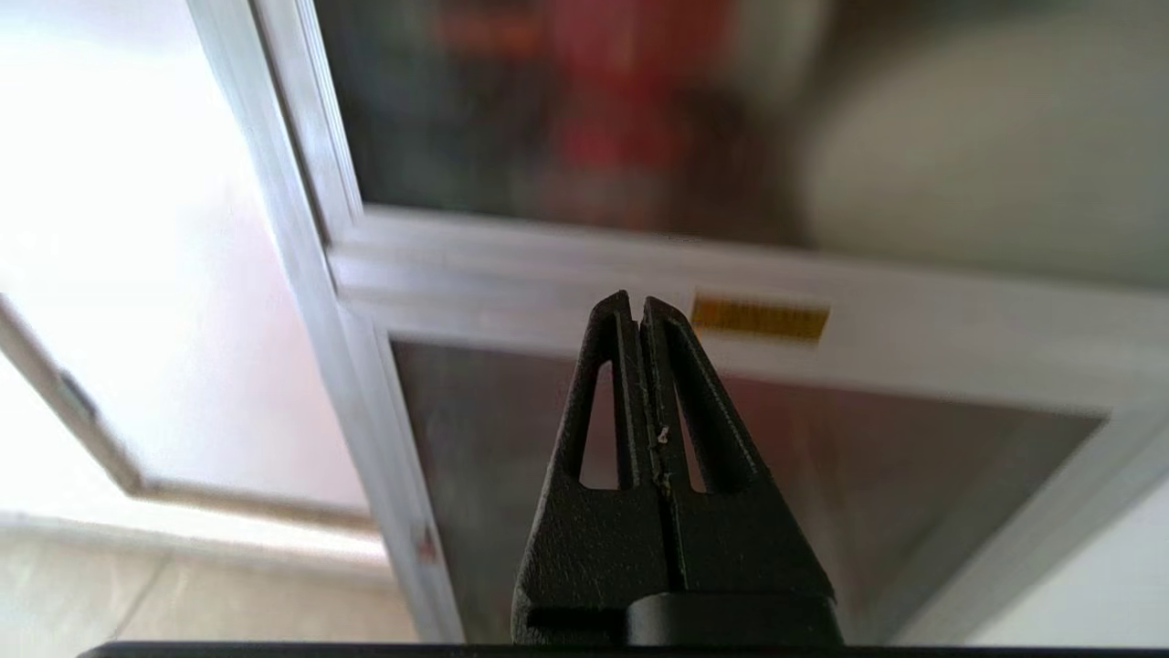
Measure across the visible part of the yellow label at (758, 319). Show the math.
Physical span ~ 9.1 cm
Edges: (691, 312), (825, 326)
Span in pixels = sqrt((825 - 691)**2 + (326 - 312)**2) = 135 px
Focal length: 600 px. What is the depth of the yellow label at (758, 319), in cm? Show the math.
Distance from the camera = focal length * physical span / span in pixels = 600 * 9.1 / 135 = 40.4 cm
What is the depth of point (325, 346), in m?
0.483
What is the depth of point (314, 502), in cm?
108.8
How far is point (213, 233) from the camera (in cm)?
69.6
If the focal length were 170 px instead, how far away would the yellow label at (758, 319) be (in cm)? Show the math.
Distance from the camera = focal length * physical span / span in pixels = 170 * 9.1 / 135 = 11.5 cm
